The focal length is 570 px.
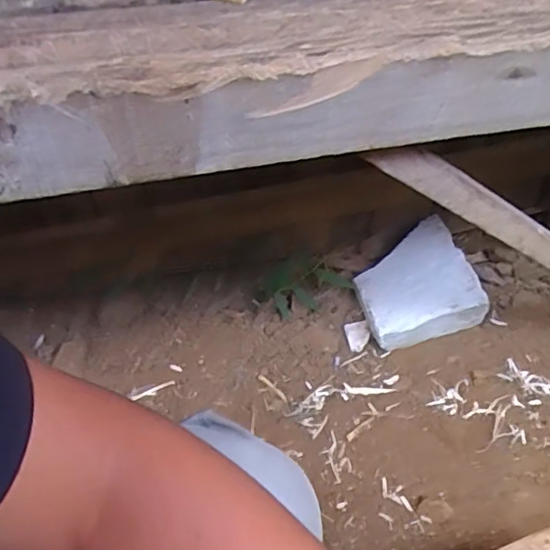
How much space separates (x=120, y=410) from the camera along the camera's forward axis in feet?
0.912

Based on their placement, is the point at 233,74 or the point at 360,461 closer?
the point at 233,74

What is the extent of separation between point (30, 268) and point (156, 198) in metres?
0.278

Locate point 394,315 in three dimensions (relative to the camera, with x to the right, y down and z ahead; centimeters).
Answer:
(20.1, 6.9, 95.5)

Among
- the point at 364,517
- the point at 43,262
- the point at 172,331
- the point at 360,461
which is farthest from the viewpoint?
the point at 172,331

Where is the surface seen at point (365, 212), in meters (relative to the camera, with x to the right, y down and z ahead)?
(0.160, -0.110, 1.002)

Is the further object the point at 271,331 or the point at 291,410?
the point at 271,331

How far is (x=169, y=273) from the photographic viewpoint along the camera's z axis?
1120mm

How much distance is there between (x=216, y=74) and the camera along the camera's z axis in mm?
378

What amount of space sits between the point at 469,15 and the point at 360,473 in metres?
0.609

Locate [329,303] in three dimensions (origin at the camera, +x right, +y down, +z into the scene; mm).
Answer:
(99, 53, 1030)

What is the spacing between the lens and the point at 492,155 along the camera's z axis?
40.85 inches

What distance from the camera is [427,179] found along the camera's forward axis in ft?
1.690

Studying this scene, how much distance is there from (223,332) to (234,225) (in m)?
0.198

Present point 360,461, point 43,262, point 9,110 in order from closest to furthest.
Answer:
point 9,110, point 360,461, point 43,262

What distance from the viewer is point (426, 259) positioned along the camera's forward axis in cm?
102.1

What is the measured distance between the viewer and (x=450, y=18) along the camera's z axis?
0.416 meters

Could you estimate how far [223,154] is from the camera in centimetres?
42.1

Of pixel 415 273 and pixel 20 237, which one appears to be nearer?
pixel 20 237

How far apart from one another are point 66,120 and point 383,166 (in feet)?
0.845

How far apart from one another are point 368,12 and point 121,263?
2.159 feet

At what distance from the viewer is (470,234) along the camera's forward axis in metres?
1.151

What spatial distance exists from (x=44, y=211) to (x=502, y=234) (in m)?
0.614
